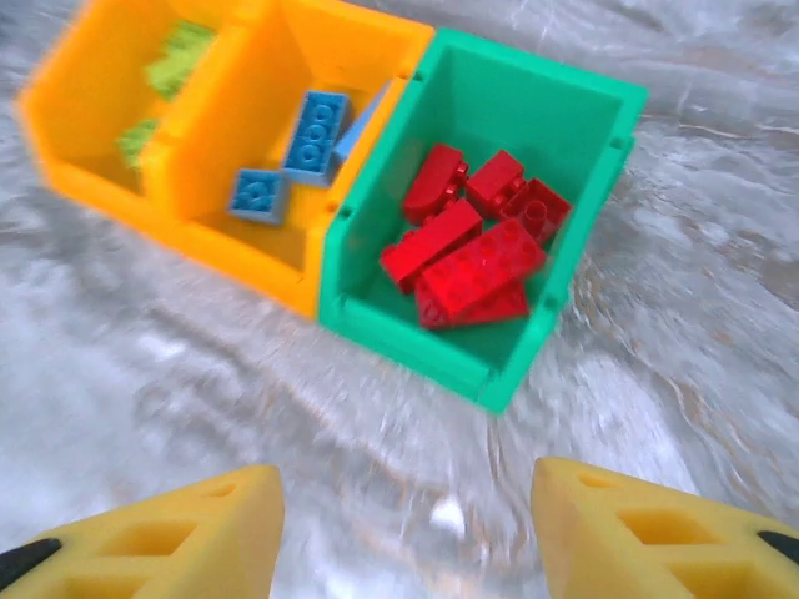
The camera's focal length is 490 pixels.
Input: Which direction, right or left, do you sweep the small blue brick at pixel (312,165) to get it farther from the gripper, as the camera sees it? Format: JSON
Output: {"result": "left"}
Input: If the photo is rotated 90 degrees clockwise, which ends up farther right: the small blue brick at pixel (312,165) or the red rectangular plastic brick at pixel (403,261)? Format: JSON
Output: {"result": "the small blue brick"}
